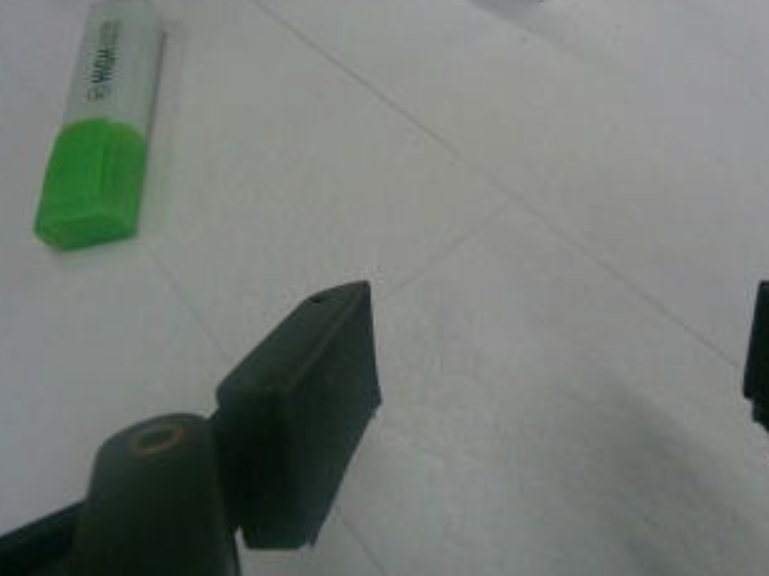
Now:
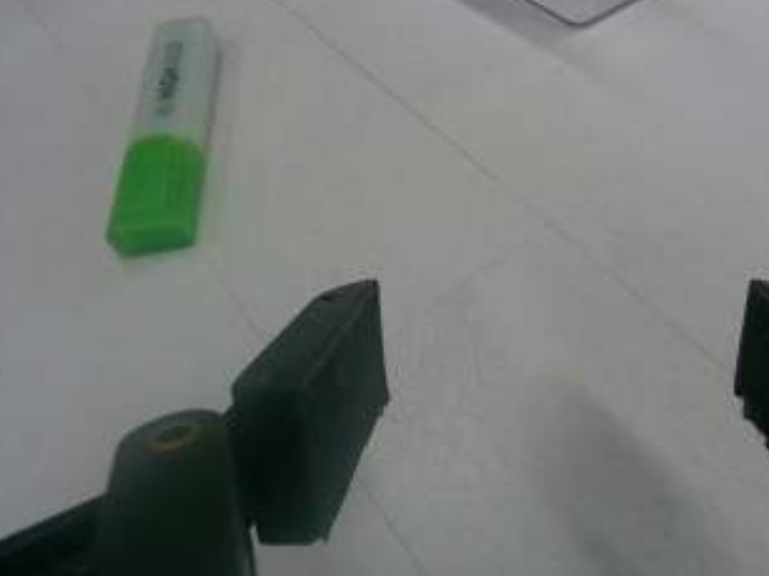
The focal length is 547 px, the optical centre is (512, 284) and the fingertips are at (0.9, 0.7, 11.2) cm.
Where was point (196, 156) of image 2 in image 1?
[134, 140]
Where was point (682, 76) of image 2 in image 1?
[652, 42]
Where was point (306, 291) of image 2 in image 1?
[258, 280]
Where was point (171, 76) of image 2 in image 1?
[107, 57]
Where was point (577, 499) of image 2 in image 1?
[551, 489]
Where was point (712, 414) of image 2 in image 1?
[694, 391]
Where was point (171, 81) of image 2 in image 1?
[107, 63]
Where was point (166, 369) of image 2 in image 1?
[105, 369]
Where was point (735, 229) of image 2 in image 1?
[712, 197]
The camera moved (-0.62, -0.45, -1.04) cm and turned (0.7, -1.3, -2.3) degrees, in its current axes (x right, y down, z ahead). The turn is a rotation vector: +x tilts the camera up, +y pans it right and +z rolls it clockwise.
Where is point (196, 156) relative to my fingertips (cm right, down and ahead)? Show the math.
Match in image 1: (134, 140)
Lens distortion: small
Corrected for the turn = (134, 140) rotated by (-0.7, 1.3, 2.3) degrees = (159, 135)
Shift in x = 159 - 196 = -37 px
Pixels from centre = 159 - 512 = -353 px
Depth = (focal length × move right - pixels from centre × move ahead) / shift = (547 × (-0.62) - (-353) × (-1.04)) / (-37) = (-339.14 - 367.12) / (-37) = -706.26 / (-37) = 19.1 cm
Right of the camera ≈ -11.2 cm
Down from the camera ≈ -4.5 cm
From the fingertips = (right, down, depth) - fingertips = (-11.2, -4.5, 19.1) - (0.9, 0.7, 11.2) = (-12.1, -5.2, 7.9) cm
Between the fingers? no
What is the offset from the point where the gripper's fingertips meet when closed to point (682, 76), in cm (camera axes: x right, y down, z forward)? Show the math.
Match in image 1: (652, 42)
Lens distortion: small
Corrected for the turn = (652, 42) rotated by (-0.7, 1.3, 2.3) degrees = (674, 55)
Shift in y = 55 - 76 = -21 px
Pixels from centre = 55 - 284 = -229 px
Depth = (focal length × move down - pixels from centre × move ahead) / shift = (547 × (-0.45) - (-229) × (-1.04)) / (-21) = (-246.15 - 238.16) / (-21) = -484.31 / (-21) = 23.1 cm
Right of the camera = (x - centre x) × depth / focal length = (682 - 512) × 23.1 / 547 = 7.2 cm
Down from the camera = (y - centre y) × depth / focal length = (76 - 284) × 23.1 / 547 = -8.8 cm
From the fingertips = (right, down, depth) - fingertips = (7.2, -8.8, 23.1) - (0.9, 0.7, 11.2) = (6.3, -9.5, 11.9) cm
Between the fingers? no
